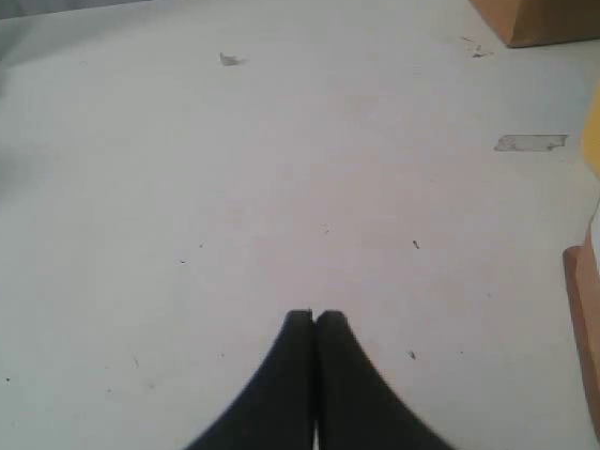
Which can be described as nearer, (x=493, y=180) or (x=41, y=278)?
(x=41, y=278)

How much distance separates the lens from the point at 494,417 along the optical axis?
24.4 cm

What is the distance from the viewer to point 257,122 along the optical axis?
0.44m

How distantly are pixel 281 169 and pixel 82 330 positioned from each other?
172 mm

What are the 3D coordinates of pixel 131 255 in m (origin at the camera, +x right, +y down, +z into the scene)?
(-0.106, 0.019, 0.333)

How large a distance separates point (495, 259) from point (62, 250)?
269mm

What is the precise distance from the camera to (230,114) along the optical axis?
447 millimetres

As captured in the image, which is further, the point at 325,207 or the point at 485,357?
the point at 325,207

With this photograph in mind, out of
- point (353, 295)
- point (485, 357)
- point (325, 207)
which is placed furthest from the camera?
point (325, 207)

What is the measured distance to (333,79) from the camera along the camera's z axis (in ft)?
1.58

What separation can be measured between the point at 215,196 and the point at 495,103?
24.5 centimetres

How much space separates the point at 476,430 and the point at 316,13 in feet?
1.60

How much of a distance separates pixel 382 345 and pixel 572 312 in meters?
0.10

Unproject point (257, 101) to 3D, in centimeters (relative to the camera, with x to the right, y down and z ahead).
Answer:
(-3.8, -11.0, 46.2)

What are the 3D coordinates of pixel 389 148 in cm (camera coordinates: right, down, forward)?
(6.9, -5.9, 40.0)

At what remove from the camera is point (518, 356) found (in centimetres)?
26.5

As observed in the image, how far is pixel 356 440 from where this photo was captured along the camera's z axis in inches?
2.75

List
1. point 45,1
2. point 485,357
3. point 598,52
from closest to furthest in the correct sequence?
point 485,357
point 598,52
point 45,1

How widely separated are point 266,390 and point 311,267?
0.23 meters

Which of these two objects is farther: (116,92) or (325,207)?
(116,92)

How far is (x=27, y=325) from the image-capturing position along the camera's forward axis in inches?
11.82

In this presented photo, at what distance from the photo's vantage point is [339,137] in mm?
414

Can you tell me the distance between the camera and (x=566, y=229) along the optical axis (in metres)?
0.33
